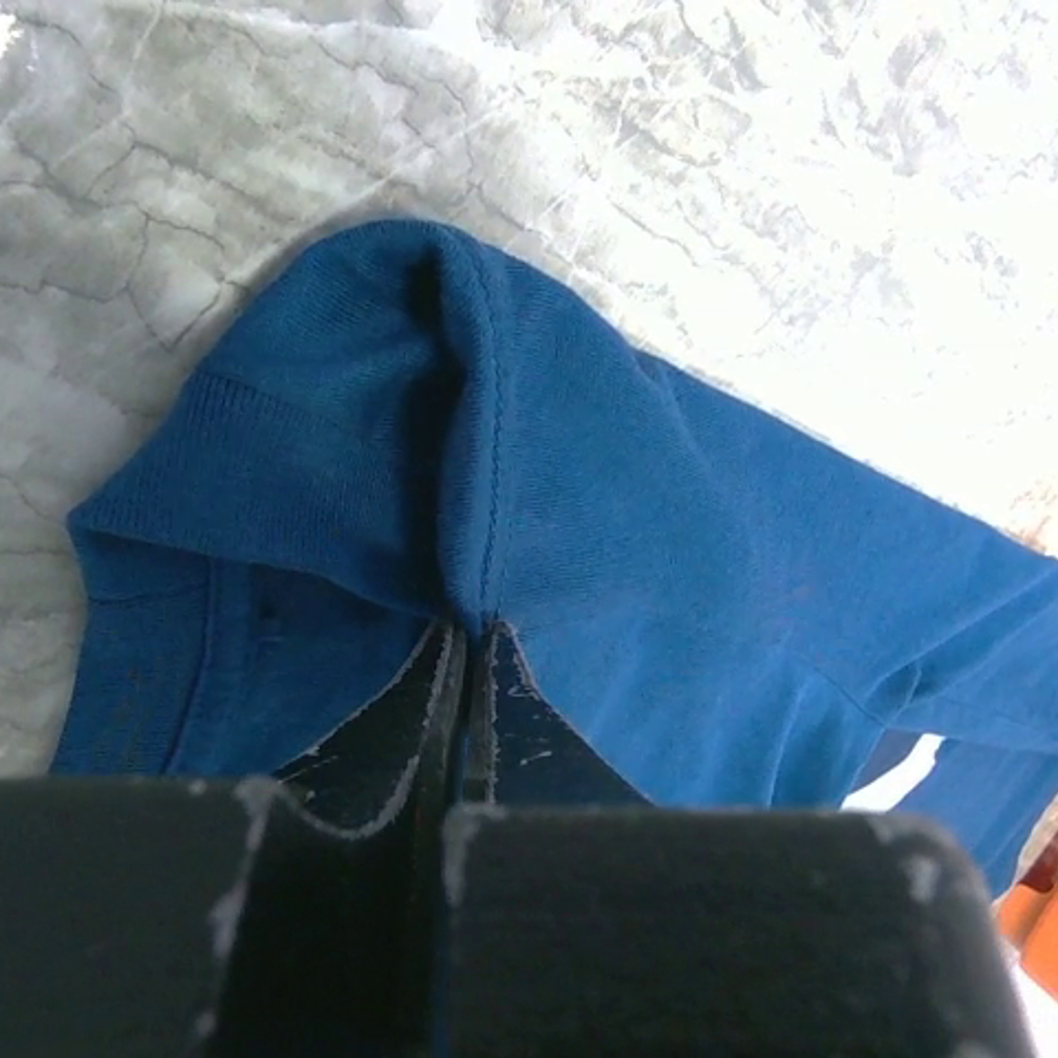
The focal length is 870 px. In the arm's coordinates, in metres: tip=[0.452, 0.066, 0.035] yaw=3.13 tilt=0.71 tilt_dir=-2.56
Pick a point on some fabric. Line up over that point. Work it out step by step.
Fabric: at (419, 435)
Going straight down, the gripper lands at: (417, 582)
Offset right in the picture ≈ -0.002 m
Offset up in the picture ≈ 0.034 m
Picture right, in the arm's axes = (cos(yaw), sin(yaw)) = (cos(3.13), sin(3.13)) = (-1.000, 0.012)
Picture up, in the arm's axes = (-sin(yaw), cos(yaw)) = (-0.012, -1.000)
Move = offset right × picture right + offset up × picture up = -0.002 × (-1.000, 0.012) + 0.034 × (-0.012, -1.000) = (0.002, -0.034) m
New position = tip + move = (0.452, 0.066) + (0.002, -0.034) = (0.454, 0.032) m
Length of the move = √(0.002² + (-0.034)²) = 0.034 m
Already lined up (within 0.02 m)? 0.034 ≥ 0.02, so no
